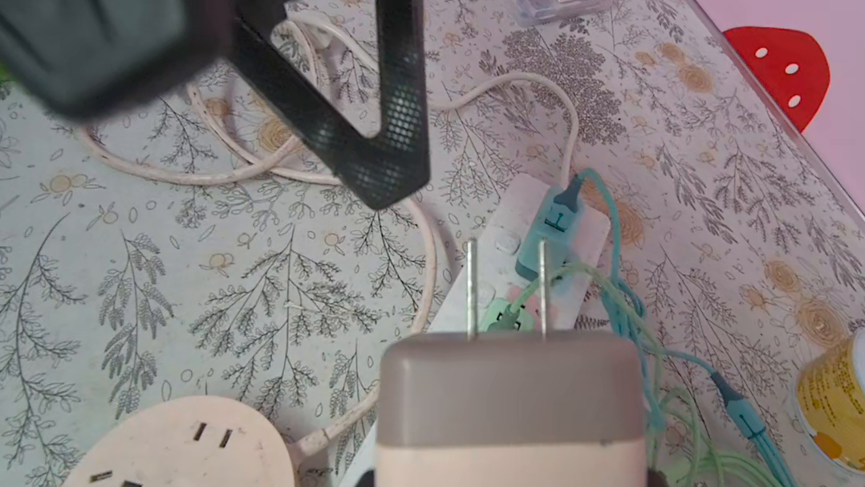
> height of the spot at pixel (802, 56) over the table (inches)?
1.4 in.
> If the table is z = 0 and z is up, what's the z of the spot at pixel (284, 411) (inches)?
0.0 in.
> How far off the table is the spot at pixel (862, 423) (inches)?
1.8 in.
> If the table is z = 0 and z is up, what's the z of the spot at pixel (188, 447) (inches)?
1.1 in.
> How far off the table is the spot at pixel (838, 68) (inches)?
2.2 in.
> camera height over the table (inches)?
12.9 in.
